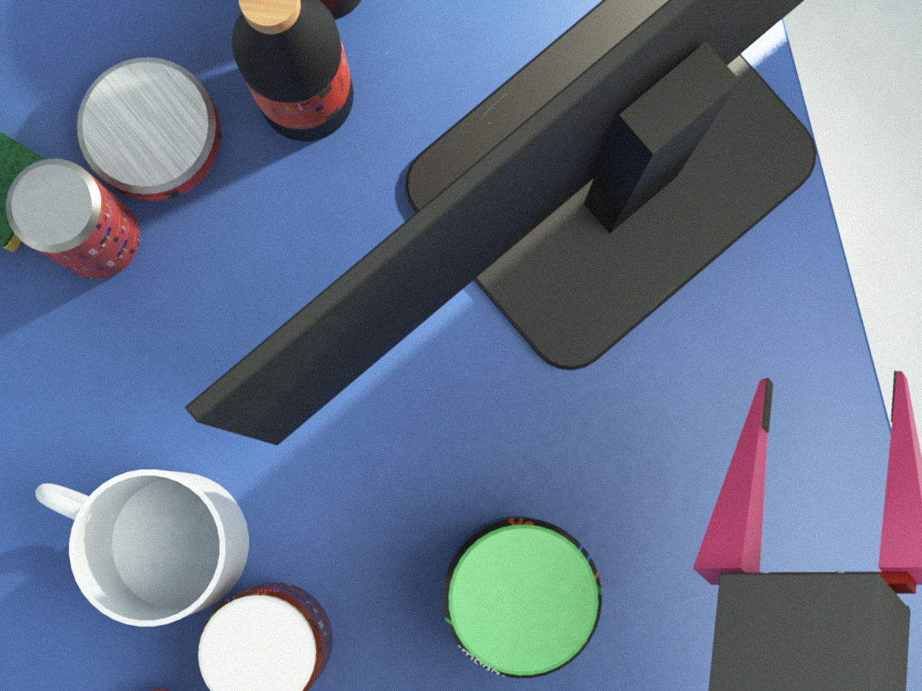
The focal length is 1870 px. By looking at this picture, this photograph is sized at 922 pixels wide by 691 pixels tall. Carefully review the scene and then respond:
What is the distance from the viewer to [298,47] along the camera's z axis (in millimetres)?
1006

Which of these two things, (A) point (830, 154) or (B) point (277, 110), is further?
(A) point (830, 154)

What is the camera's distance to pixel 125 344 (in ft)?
3.836

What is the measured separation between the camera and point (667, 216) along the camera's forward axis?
1165 millimetres

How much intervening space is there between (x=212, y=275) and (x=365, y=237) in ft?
0.323

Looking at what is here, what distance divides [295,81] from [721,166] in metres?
0.290

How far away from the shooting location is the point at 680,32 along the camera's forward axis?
2.673 ft

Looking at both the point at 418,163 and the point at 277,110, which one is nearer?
the point at 277,110

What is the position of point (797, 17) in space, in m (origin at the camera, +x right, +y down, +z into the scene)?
(0.378, -0.369, 2.107)

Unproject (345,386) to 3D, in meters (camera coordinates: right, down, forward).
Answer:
(-0.066, 0.024, 1.074)

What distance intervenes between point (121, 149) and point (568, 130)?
1.349ft

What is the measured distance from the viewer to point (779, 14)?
1063 mm

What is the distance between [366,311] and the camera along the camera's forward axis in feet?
2.785

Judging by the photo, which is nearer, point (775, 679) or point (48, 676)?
point (775, 679)

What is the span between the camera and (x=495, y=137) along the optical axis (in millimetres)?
1170

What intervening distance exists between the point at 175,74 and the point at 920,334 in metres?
1.165

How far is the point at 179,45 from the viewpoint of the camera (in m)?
1.185
